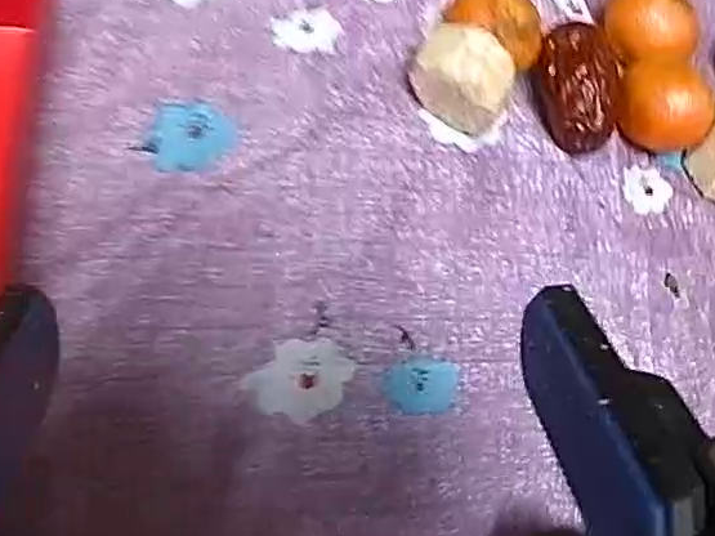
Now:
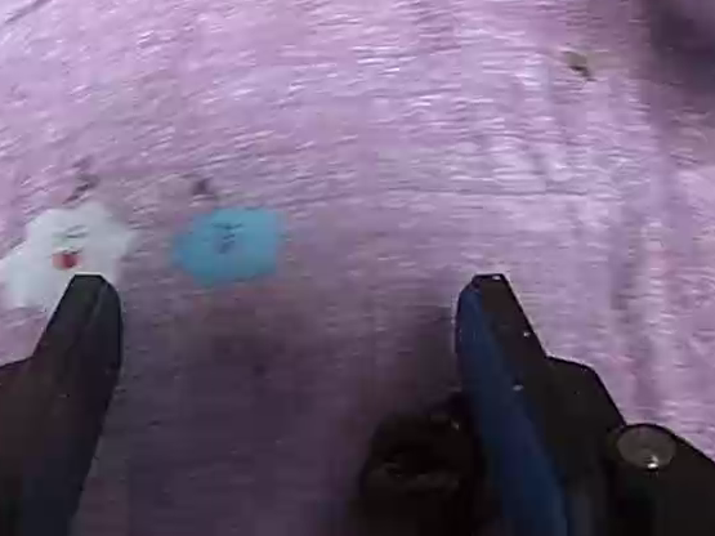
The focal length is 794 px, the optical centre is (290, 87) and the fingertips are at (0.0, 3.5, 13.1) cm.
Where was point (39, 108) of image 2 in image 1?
[282, 248]
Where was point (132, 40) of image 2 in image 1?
[357, 205]
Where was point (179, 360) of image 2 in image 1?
[377, 465]
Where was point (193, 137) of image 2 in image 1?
[401, 296]
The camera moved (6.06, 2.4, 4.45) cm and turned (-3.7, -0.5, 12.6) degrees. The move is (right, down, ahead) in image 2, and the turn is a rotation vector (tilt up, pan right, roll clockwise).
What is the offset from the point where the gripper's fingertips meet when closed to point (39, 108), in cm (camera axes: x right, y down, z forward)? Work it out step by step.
In image 1: (282, 248)
Lens distortion: small
Corrected for the turn = (282, 248) rotated by (3.7, 0.5, -12.6) degrees = (318, 193)
Parallax in x = 318 − 39 = 279 px
Pixels from centre = 318 − 290 = 28 px
Depth = (focal length × move right − pixels from centre × move ahead) / parallax = (794 × 6.06 − 28 × 4.45) / 279 = (4811.64 − 124.6) / 279 = 4687.04 / 279 = 16.8 cm
Right of the camera ≈ -5.5 cm
Down from the camera ≈ 0.5 cm
Offset = (right, down, depth) − fingertips = (-5.5, 0.5, 16.8) − (0.0, 3.5, 13.1) = (-5.5, -3.0, 3.7) cm
Between the fingers? no
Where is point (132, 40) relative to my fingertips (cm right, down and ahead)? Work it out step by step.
In image 1: (357, 205)
Lens distortion: small
Corrected for the turn = (357, 205) rotated by (3.7, 0.5, -12.6) degrees = (382, 135)
Parallax in x = 382 − 132 = 250 px
Pixels from centre = 382 − 290 = 92 px
Depth = (focal length × move right − pixels from centre × move ahead) / parallax = (794 × 6.06 − 92 × 4.45) / 250 = (4811.64 − 409.4) / 250 = 4402.24 / 250 = 17.6 cm
Right of the camera = (x − centre x) × depth / focal length = (132 − 290) × 17.6 / 794 = -3.5 cm
Down from the camera = (y − centre y) × depth / focal length = (40 − 87) × 17.6 / 794 = -1.0 cm
Offset = (right, down, depth) − fingertips = (-3.5, -1.0, 17.6) − (0.0, 3.5, 13.1) = (-3.5, -4.5, 4.5) cm
Between the fingers? no
